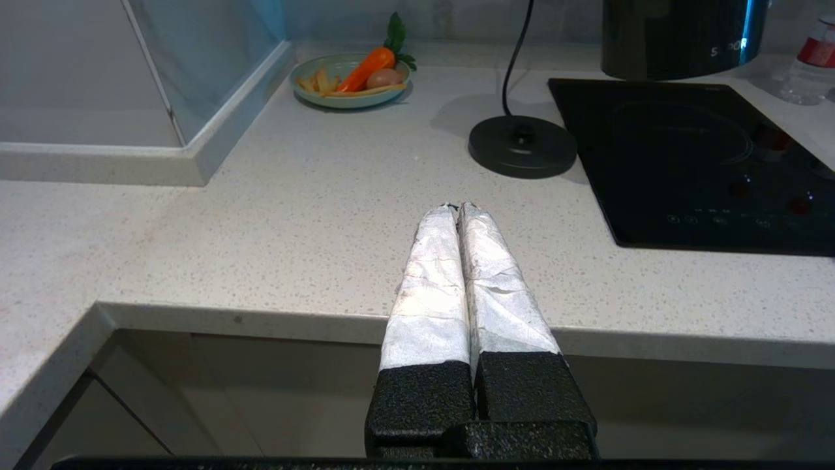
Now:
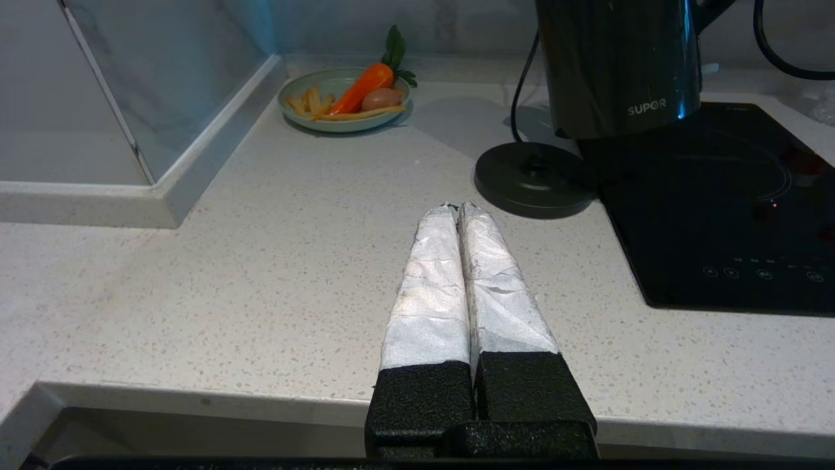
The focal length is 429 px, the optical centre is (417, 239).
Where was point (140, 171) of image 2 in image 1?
[174, 133]
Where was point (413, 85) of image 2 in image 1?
[413, 68]
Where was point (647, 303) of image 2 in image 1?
[617, 243]
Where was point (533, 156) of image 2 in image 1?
[521, 125]
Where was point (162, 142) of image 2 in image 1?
[192, 109]
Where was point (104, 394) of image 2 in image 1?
[151, 314]
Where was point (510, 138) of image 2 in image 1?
[501, 112]
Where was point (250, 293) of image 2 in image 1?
[272, 236]
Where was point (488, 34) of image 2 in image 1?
[482, 21]
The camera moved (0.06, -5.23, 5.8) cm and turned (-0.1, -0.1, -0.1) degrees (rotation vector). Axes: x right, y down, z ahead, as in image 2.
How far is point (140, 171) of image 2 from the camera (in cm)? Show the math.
Same point in image 1: (174, 133)
Lens distortion: small
Corrected for the turn = (174, 133) rotated by (0.1, 0.1, 0.1) degrees = (175, 132)
Shift in y = 132 - 171 = -39 px
Pixels from centre = 132 - 239 = -107 px
Depth = (focal length · move down - pixels from centre · move ahead) / shift = (429 · (-5.23) - (-107) · 5.8) / (-39) = (-2243.67 - (-620.6)) / (-39) = -1623.07 / (-39) = 41.6 cm
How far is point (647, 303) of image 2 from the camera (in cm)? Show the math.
Same point in image 1: (617, 243)
Lens distortion: small
Corrected for the turn = (617, 243) rotated by (0.1, 0.1, 0.1) degrees = (618, 243)
Shift in y = 243 - 303 = -60 px
Pixels from centre = 243 - 239 = 4 px
Depth = (focal length · move down - pixels from centre · move ahead) / shift = (429 · (-5.23) - 4 · 5.8) / (-60) = (-2243.67 - 23.2) / (-60) = -2266.87 / (-60) = 37.8 cm
